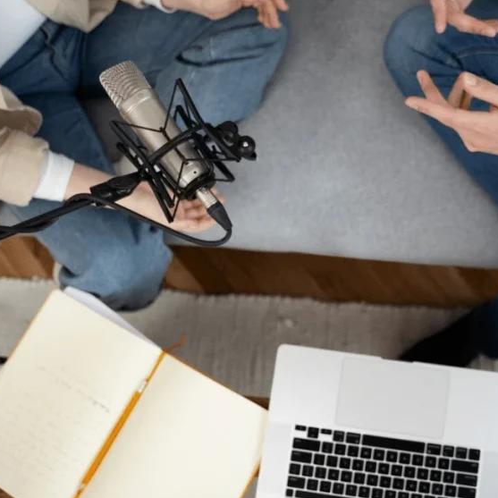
- Looking at the notebook page near (54,405), how wide is it?
- Approximately 0.6 feet
- Can you tell how far the condenser microphone near (155,136) is from the camera?
- Approximately 4.7 feet
- Measure longest side of the condenser microphone near (155,136).
- Approximately 0.8 feet
